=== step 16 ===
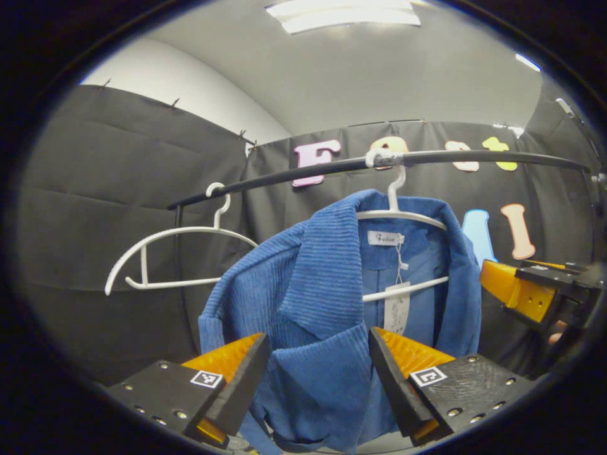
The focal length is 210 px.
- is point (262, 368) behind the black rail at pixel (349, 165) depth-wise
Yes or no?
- no
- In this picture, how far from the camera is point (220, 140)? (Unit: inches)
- In this image, the depth of point (220, 140) is roughly 46 inches.
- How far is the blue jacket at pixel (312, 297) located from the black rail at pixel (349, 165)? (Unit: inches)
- Going straight from the blue jacket at pixel (312, 297) to the black rail at pixel (349, 165) covers 8 inches.
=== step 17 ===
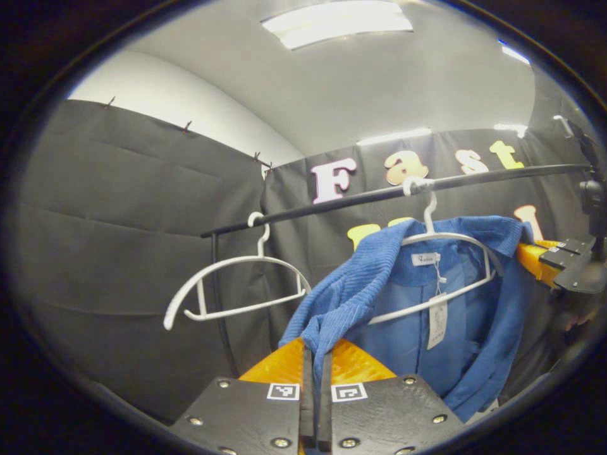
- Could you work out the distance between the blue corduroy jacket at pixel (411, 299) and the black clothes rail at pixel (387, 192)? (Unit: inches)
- A straight line from the blue corduroy jacket at pixel (411, 299) to the black clothes rail at pixel (387, 192) would be 7 inches long.
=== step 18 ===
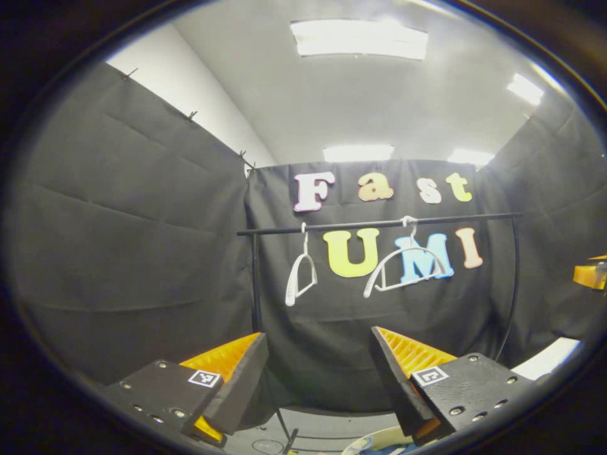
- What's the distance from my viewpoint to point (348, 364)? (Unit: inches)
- The distance from the camera to point (348, 364) is 32 inches.
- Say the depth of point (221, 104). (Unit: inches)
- The camera is separated from point (221, 104) by 65 inches.
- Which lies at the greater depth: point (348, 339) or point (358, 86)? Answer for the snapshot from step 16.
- Of point (348, 339) and point (358, 86), the one with the larger depth is point (358, 86).
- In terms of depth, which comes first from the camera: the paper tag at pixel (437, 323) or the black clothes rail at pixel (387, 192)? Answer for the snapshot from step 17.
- Between the paper tag at pixel (437, 323) and the black clothes rail at pixel (387, 192), the one that comes first in depth is the paper tag.
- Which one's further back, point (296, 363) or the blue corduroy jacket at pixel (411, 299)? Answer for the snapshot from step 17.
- Of the pair point (296, 363) and the blue corduroy jacket at pixel (411, 299), the one farther out is the blue corduroy jacket at pixel (411, 299).
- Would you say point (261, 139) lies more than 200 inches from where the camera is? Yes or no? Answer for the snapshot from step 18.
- no
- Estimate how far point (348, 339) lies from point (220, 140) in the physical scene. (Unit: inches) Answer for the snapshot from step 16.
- The vector from point (220, 140) to point (348, 339) has a length of 55 inches.
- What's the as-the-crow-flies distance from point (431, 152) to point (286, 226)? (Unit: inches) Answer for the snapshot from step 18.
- The straight-line distance between point (431, 152) and point (286, 226) is 115 inches.
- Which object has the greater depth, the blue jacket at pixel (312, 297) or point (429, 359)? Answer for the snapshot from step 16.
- Of the two, the blue jacket at pixel (312, 297) and point (429, 359), the farther is the blue jacket at pixel (312, 297).
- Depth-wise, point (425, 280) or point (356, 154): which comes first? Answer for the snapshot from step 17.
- Of point (425, 280) and point (356, 154), the lower depth value goes to point (425, 280).
